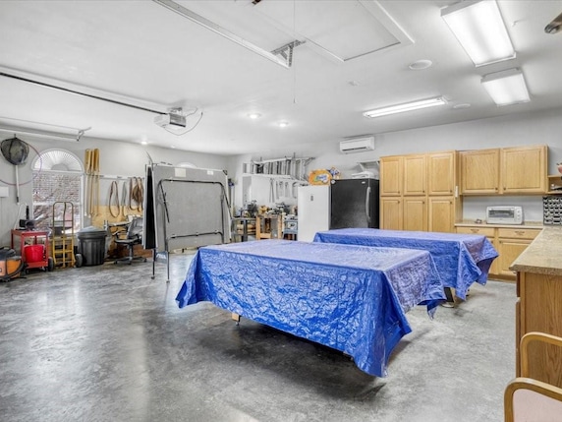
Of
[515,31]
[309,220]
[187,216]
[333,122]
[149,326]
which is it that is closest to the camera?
[515,31]

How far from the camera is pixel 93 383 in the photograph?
2393 millimetres

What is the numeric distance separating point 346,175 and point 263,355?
18.5 feet

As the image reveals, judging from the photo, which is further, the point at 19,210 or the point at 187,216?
the point at 19,210

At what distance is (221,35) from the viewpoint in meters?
2.82

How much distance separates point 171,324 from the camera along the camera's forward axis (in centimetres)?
353

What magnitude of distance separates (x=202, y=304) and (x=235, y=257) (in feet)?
5.46

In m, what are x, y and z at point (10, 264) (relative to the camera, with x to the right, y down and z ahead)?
(-4.56, 0.89, 5.55)

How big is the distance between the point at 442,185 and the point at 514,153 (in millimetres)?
1173

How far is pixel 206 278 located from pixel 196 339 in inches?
22.8

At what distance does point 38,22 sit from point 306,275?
3.08m

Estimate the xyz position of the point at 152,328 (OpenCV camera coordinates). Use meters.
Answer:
(-1.35, 1.24, 3.43)

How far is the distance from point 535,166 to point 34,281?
8425mm

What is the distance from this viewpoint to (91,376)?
2487 millimetres

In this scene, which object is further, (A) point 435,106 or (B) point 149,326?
(A) point 435,106

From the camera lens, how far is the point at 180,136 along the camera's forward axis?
7.23 m

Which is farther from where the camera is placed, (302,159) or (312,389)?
(302,159)

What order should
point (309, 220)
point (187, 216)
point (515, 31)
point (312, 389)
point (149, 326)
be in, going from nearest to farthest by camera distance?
point (312, 389), point (515, 31), point (149, 326), point (187, 216), point (309, 220)

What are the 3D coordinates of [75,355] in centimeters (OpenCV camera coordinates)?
(-177, 125, 282)

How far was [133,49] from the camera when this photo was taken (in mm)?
3224

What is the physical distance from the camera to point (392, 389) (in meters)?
2.22

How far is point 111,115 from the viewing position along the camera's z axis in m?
5.60

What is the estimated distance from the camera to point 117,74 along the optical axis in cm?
384
